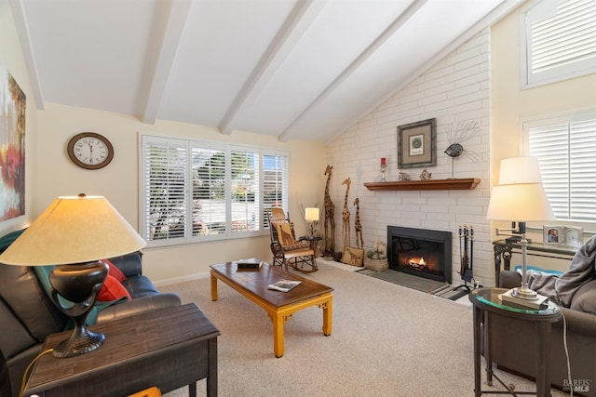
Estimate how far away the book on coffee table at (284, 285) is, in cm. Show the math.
Opposite edges: (267, 288), (301, 281)
Actual span ~ 34.3 cm
Span in pixels = sqrt((301 - 267)**2 + (288 - 281)**2) = 35 px
Focal length ~ 270 px
Distance from the camera = focal length * actual span / span in pixels = 270 * 34.3 / 35 = 264.6 cm
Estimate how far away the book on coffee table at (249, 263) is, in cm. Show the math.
Opposite edges: (236, 263), (262, 263)
Actual span ~ 34.1 cm
Span in pixels = 262 - 236 = 26 px
Distance from the camera = focal length * actual span / span in pixels = 270 * 34.1 / 26 = 354.1 cm
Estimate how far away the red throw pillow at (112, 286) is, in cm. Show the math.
Opposite edges: (97, 298), (131, 298)
Actual span ~ 25.5 cm
Span in pixels = 131 - 97 = 34 px
Distance from the camera = focal length * actual span / span in pixels = 270 * 25.5 / 34 = 202.5 cm
